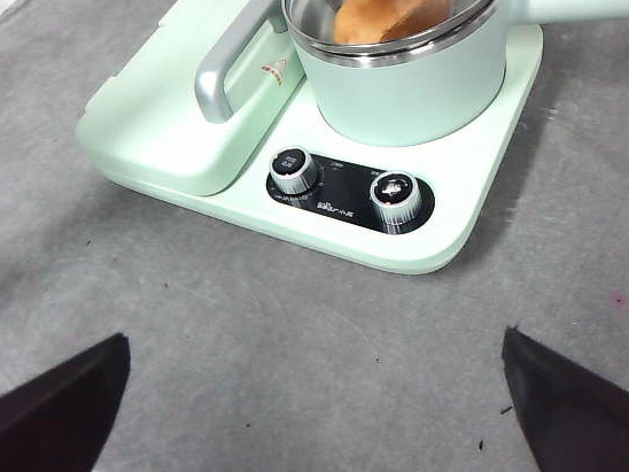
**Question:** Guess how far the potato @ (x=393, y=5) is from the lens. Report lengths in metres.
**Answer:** 0.35

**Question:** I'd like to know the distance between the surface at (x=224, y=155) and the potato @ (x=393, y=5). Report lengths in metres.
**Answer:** 0.17

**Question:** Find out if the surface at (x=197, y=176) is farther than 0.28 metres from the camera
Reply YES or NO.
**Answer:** YES.

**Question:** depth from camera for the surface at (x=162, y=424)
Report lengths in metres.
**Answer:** 0.38

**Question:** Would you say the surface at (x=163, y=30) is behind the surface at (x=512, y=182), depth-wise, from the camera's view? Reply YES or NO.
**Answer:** YES.

